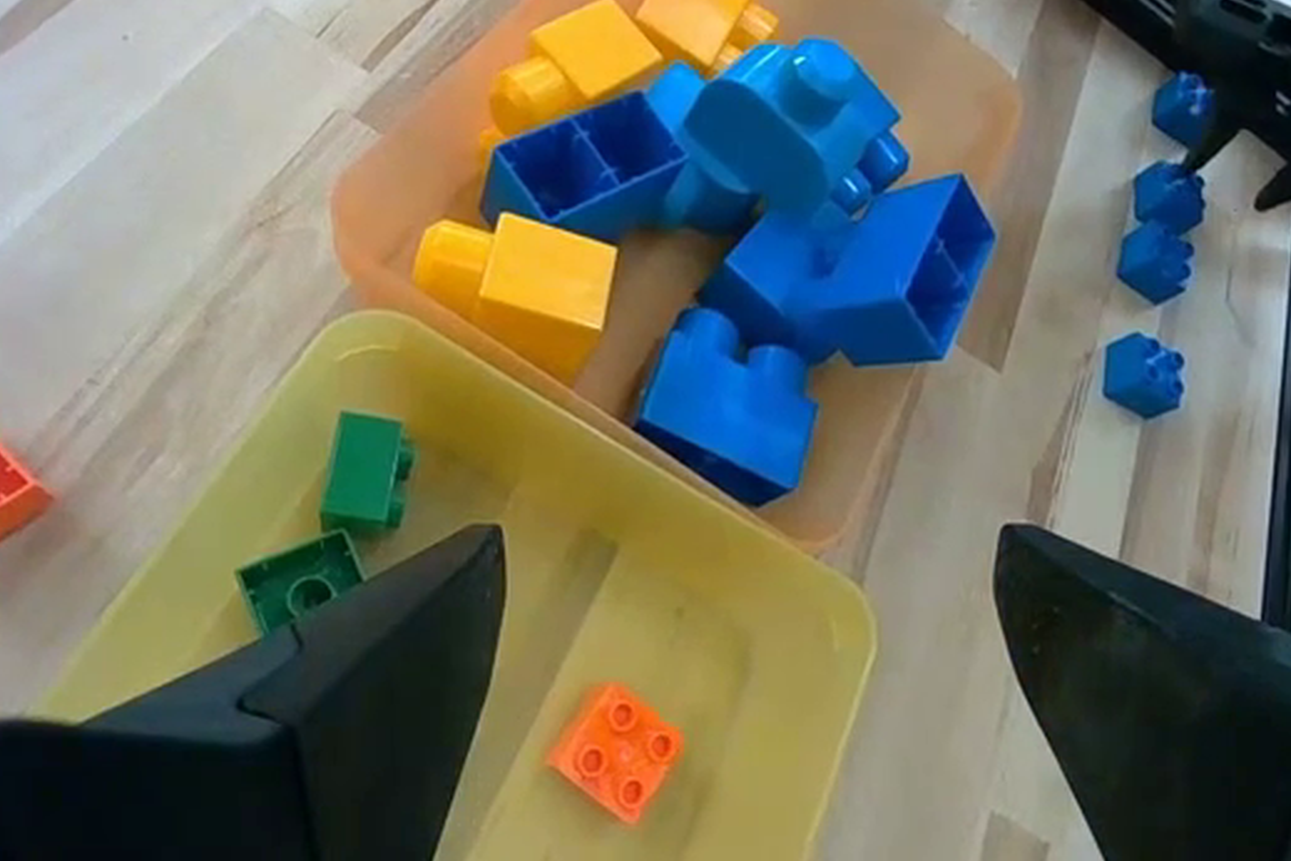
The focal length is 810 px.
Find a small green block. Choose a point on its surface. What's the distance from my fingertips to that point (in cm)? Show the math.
Where the fingertips would meet: at (758, 566), depth ≈ 11.0 cm
Small green block: at (371, 451), depth ≈ 24.1 cm
Ahead = object depth - fingertip depth = 24.1 - 11.0 = 13.1 cm
Right of the fingertips ≈ -10.4 cm
Down from the fingertips ≈ -1.1 cm
Total distance = √(ahead² + right² + down²) = √(13.1² + (-10.4)² + (-1.1)²) = 16.8 cm
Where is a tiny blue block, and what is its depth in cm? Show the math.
Pixel: (1145, 367)
Edges: (1142, 334), (1142, 416)
Apparent size = 416 - 334 = 82 px
True size ≈ 4.2 cm
Distance = focal length × true size / apparent size = 810 × 4.2 / 82 = 41.5 cm
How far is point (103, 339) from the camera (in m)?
0.256
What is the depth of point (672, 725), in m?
0.284
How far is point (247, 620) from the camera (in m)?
0.245
